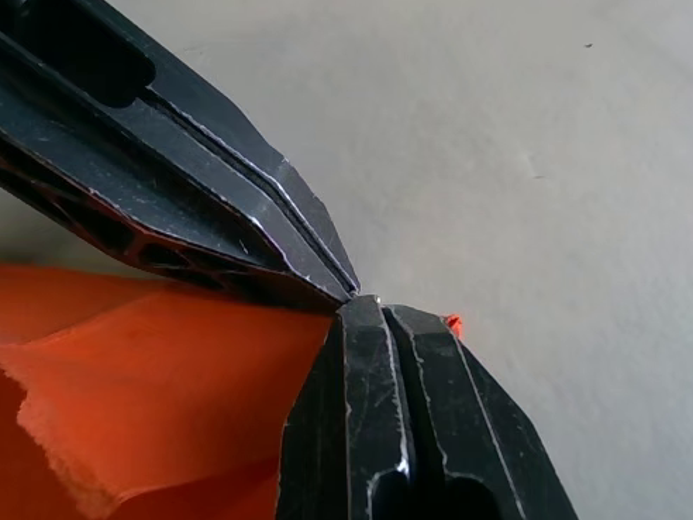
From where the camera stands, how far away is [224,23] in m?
0.155

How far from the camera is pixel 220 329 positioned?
10.2cm

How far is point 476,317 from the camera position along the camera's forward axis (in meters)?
0.112

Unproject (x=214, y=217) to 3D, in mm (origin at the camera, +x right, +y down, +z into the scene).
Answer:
(-22, -7, 90)

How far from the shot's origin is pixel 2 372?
0.092 metres

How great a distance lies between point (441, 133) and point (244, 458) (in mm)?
90

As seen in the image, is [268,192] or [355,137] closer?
[268,192]

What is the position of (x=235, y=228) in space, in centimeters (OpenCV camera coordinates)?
(-1.8, -0.5, 9.1)

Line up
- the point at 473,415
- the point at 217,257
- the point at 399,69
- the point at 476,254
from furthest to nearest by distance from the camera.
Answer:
1. the point at 399,69
2. the point at 476,254
3. the point at 217,257
4. the point at 473,415

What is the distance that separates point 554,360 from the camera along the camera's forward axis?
0.109 metres

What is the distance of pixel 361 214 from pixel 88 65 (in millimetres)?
61

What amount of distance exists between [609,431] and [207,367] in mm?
75

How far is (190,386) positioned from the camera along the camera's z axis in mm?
94

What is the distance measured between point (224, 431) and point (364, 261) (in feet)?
0.148

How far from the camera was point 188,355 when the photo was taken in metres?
0.097

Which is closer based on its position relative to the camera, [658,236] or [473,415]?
[473,415]

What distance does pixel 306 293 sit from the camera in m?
0.101

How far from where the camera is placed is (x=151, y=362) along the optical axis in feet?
0.313

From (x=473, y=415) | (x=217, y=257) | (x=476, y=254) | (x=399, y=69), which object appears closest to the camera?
(x=473, y=415)

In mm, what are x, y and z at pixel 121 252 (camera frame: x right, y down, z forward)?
(-38, -1, 92)

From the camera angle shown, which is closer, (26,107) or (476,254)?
(26,107)

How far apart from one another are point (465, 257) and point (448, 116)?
0.042 m

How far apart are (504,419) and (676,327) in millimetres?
70
